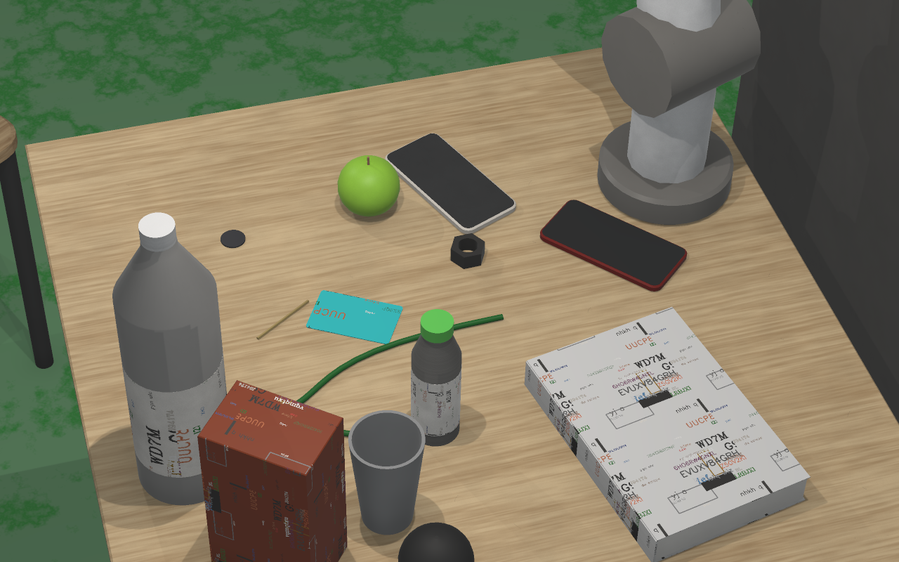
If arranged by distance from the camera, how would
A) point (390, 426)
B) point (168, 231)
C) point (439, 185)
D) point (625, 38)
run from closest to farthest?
point (168, 231), point (390, 426), point (625, 38), point (439, 185)

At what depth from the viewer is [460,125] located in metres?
2.190

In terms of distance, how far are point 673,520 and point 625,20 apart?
1.665 ft

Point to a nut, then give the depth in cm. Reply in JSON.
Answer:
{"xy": [467, 244], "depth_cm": 204.5}

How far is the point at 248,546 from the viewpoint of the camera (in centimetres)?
171.6

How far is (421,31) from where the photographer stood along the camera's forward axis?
3628 mm

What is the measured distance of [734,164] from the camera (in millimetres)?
2152

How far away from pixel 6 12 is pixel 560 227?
188.7cm

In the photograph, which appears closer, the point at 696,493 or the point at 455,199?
the point at 696,493

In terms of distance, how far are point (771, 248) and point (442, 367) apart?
0.450 m

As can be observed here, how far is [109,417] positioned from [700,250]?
2.064 ft

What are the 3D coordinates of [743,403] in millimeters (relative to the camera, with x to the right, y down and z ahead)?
(276, 115, 1863)

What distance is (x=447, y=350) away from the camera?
5.856 feet

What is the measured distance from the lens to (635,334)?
1924 millimetres

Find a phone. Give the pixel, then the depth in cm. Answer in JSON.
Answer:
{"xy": [614, 245], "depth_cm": 204.8}

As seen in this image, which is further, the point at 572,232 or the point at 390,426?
the point at 572,232

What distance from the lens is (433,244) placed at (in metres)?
2.056

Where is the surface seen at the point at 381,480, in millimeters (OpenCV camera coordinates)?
(-59, 173, 1721)

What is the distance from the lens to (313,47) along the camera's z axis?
3.591 metres
